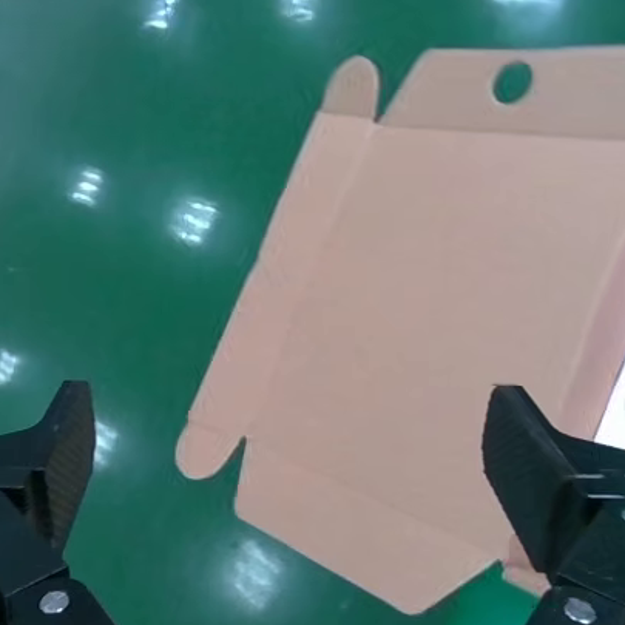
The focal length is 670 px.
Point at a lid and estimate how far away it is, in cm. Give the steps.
Location: (462, 298)
Edges: (337, 575), (531, 51)
Apparent size = sqrt((531 - 337)**2 + (575 - 51)**2) = 559 px
Real size ~ 35.3 cm
Distance from the camera = focal length * real size / apparent size = 670 * 35.3 / 559 = 42.3 cm
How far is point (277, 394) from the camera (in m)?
0.456
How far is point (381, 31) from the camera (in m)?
0.525
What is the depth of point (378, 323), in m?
0.426
